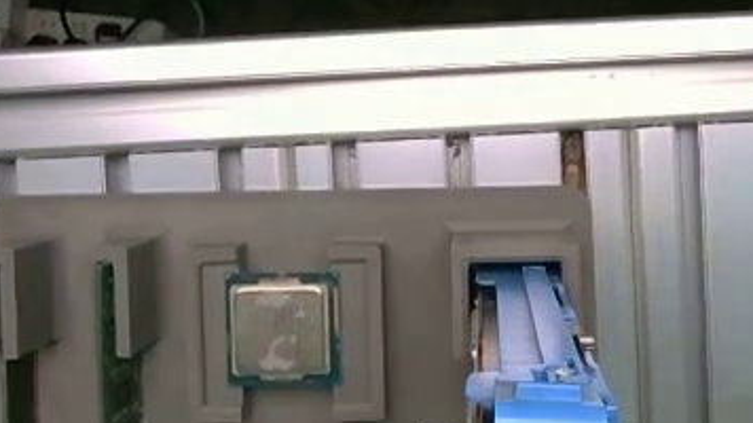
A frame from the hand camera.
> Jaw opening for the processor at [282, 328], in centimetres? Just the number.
3.6
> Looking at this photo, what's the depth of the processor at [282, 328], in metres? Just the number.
0.272
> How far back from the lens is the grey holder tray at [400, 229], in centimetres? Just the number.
28.4
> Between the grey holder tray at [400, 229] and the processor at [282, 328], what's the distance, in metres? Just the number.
0.050
